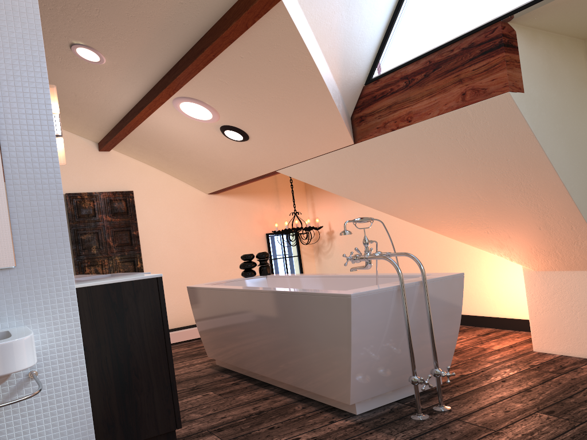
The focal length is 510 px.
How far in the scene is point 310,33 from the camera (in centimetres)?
282

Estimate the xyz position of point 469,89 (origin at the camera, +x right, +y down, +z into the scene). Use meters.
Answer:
(0.95, -0.82, 2.75)

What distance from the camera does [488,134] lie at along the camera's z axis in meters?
2.80

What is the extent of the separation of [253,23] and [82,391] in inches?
75.0

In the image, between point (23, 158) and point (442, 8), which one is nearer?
point (23, 158)

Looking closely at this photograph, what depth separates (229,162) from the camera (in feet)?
15.2

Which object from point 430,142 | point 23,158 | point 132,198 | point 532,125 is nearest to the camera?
point 23,158

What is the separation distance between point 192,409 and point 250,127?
205 cm

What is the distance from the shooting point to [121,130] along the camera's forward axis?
4.39 metres

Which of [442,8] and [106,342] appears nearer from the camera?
[106,342]

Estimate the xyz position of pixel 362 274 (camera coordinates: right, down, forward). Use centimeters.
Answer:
(46, 23, 341)

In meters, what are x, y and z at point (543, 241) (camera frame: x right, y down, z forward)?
(1.54, 0.01, 3.13)

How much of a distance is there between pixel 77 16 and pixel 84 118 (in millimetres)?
1689

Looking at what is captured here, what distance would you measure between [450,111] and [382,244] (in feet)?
8.62

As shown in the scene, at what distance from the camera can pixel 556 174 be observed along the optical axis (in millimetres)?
2723

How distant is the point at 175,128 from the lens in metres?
4.24

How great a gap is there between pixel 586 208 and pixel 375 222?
8.84 feet

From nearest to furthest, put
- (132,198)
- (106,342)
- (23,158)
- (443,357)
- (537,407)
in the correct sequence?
(23,158), (106,342), (537,407), (443,357), (132,198)

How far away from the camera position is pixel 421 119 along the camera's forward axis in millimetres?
3039

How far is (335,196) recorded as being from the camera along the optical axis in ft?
19.5

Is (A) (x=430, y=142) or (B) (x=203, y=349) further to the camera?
(B) (x=203, y=349)

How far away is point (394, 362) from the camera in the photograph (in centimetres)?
260

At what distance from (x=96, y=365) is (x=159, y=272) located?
3.48m
